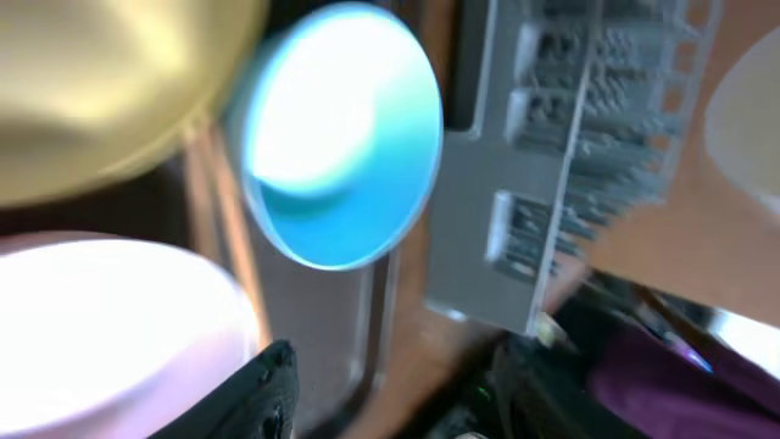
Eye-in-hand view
Q1. Align with the yellow plate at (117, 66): left or right?
A1. Left.

Q2. How far is it, along the gripper's heading, from the fingertips to the yellow plate, in cm?
A2. Approx. 8.4 cm.

Q3. How much higher or lower than the tool line is the yellow plate, as seen by the wrist camera, in cm?
A3. 5.9 cm up.

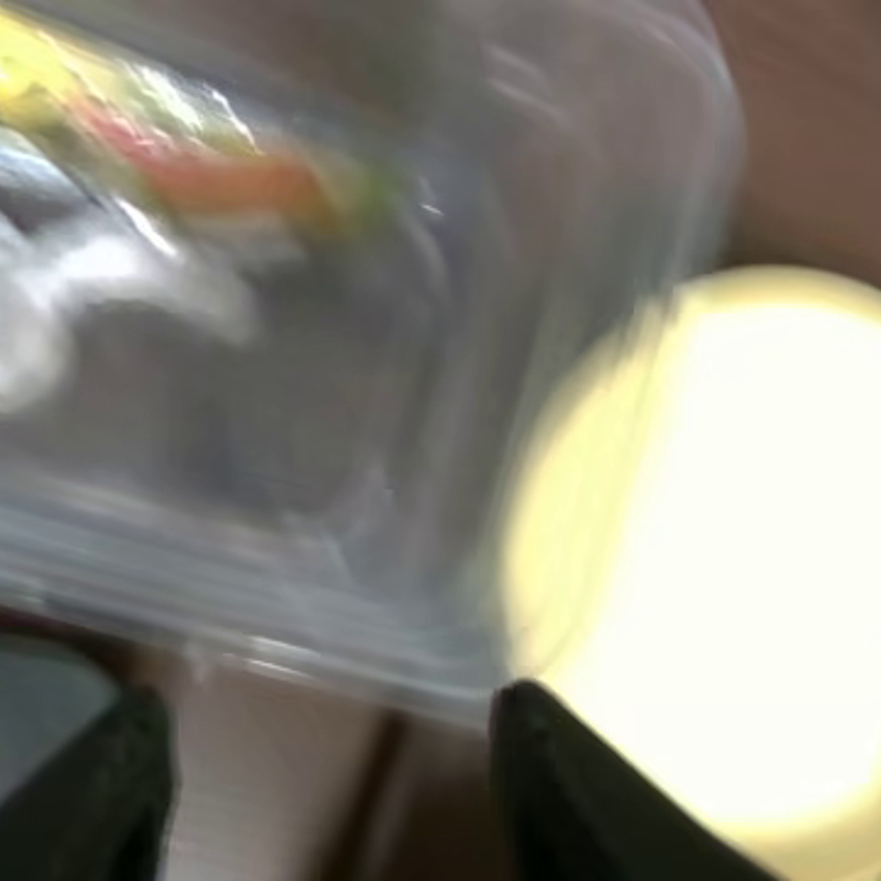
Q4. Align with the yellow plate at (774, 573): left or right?
A4. Right.

Q5. How far is it, along the gripper's heading, from the fingertips to the yellow plate, in cm?
A5. Approx. 14.1 cm.

